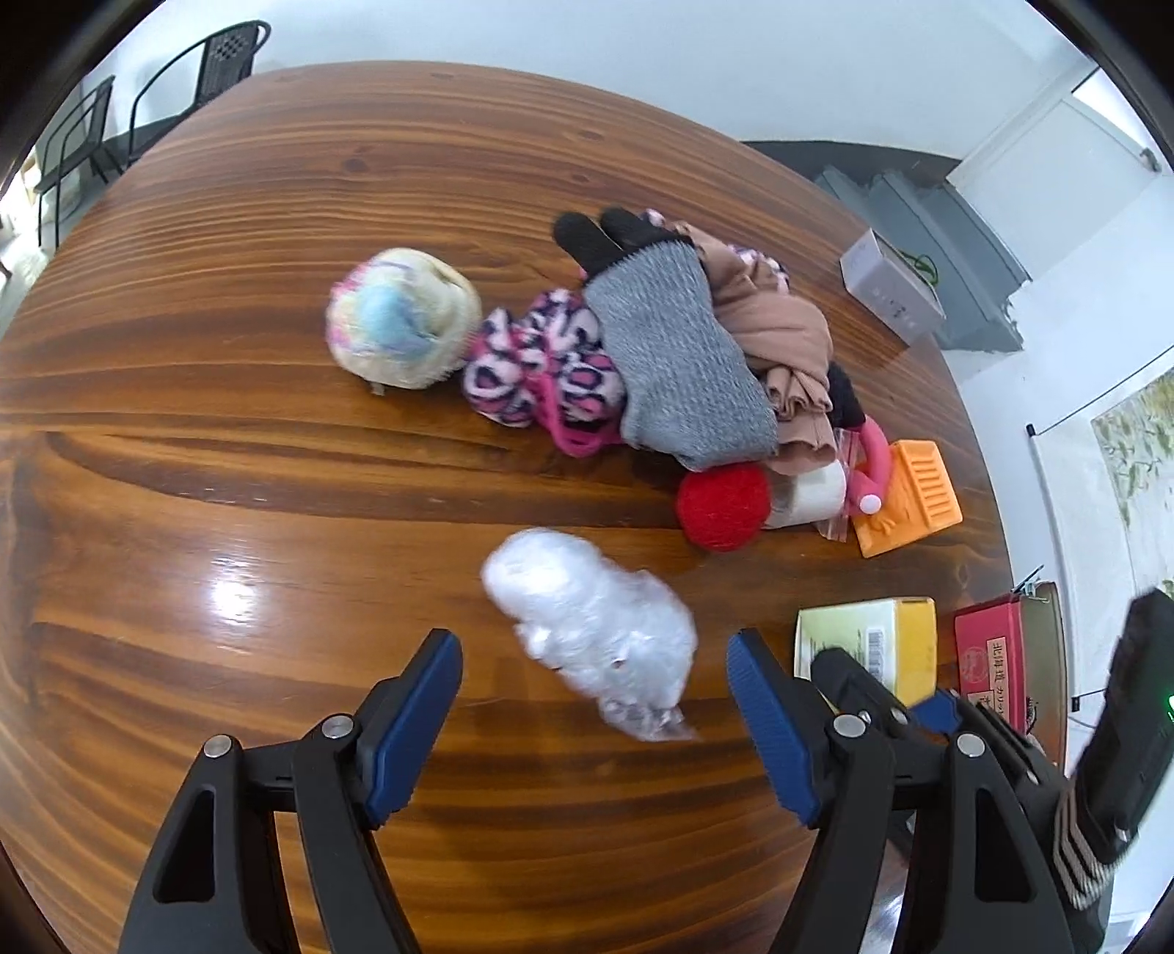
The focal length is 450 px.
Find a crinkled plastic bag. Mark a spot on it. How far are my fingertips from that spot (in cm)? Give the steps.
Where the fingertips would meet: at (593, 634), depth ≈ 13.1 cm
Crinkled plastic bag: at (588, 624), depth ≈ 13.4 cm
Forward = object depth − fingertip depth = 13.4 − 13.1 = 0.3 cm
Right of the fingertips ≈ -0.2 cm
Down from the fingertips ≈ -0.2 cm
Distance = √(forward² + right² + down²) = √(0.3² + (-0.2)² + (-0.2)²) = 0.4 cm
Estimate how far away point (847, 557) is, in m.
0.231
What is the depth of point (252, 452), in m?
0.145
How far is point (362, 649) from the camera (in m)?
0.140
